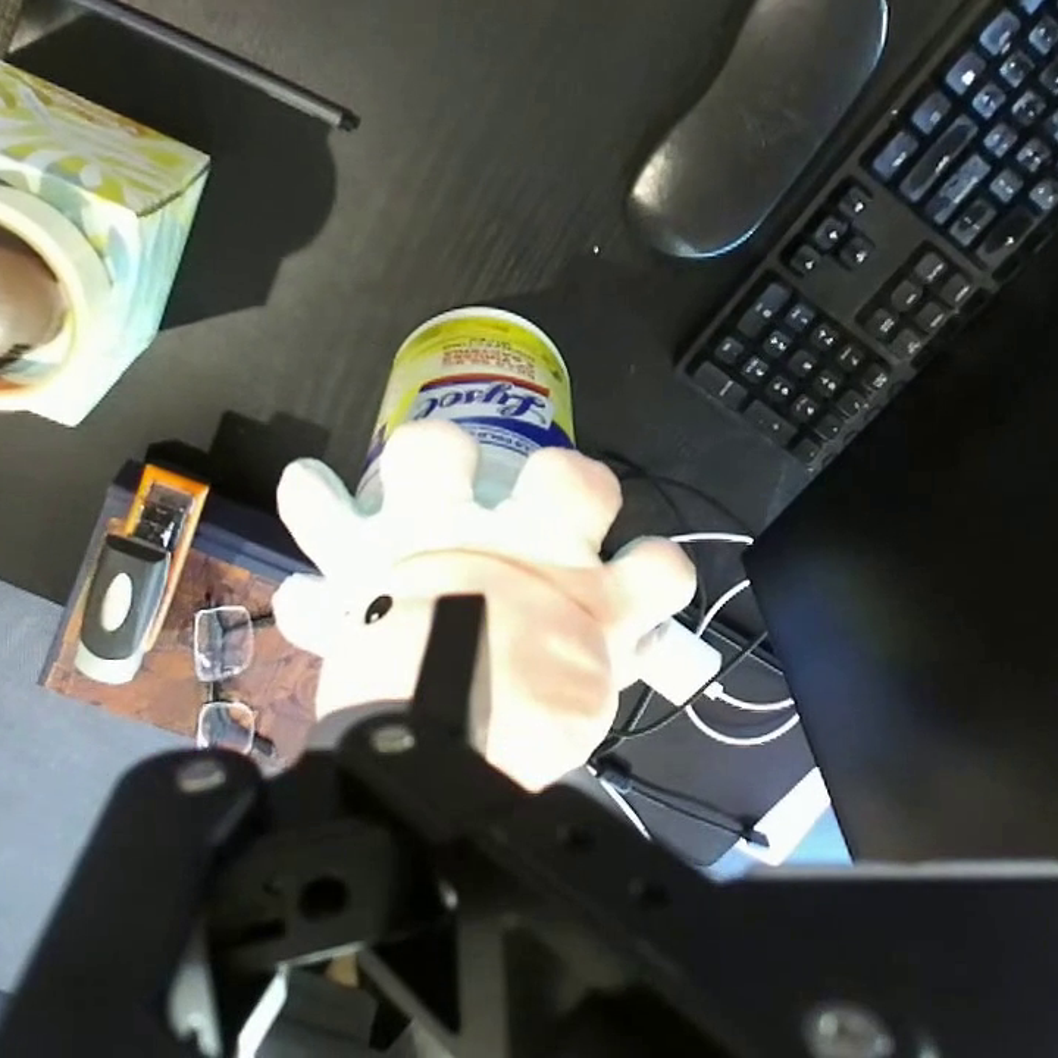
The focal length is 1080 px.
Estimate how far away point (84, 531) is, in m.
0.681
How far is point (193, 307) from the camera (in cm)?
61.3
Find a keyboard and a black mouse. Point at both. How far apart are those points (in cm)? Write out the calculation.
Keyboard: pixel (958, 193), depth ~ 57.3 cm
Black mouse: pixel (756, 134), depth ~ 54.0 cm
Offset across the image ~ 11.4 cm
Depth offset = 57.3 - 54.0 = 3.3 cm
Straight-line distance = sqrt(offset across the image**2 + depth offset**2) = sqrt(11.4**2 + 3.3**2) = 11.9 cm
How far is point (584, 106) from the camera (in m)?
0.570
